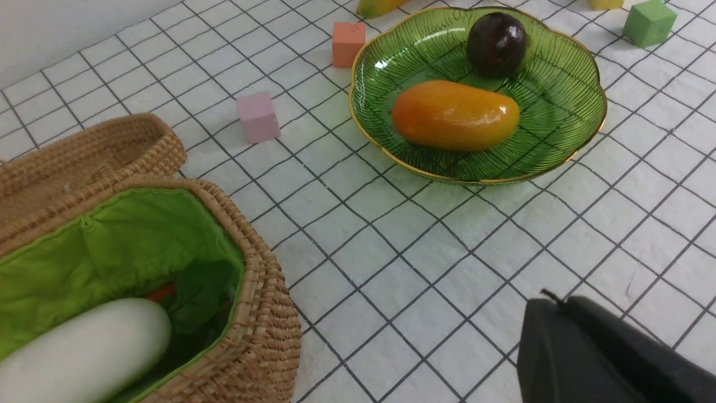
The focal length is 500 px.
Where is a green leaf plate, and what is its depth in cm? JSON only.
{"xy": [414, 55], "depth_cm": 58.5}
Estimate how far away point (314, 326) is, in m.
0.416
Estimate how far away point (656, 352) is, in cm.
9.1
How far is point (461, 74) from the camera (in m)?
0.576
